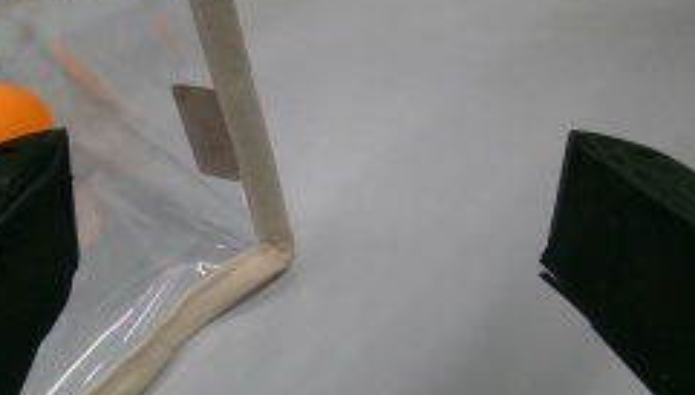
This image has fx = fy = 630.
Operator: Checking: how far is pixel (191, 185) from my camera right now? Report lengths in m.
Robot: 0.238m
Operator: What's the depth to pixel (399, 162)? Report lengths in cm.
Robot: 24.2cm
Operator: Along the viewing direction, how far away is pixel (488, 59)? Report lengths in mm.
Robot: 303mm
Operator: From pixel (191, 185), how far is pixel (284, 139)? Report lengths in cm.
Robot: 4.5cm
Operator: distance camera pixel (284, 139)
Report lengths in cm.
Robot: 26.0cm
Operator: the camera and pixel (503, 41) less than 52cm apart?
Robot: yes
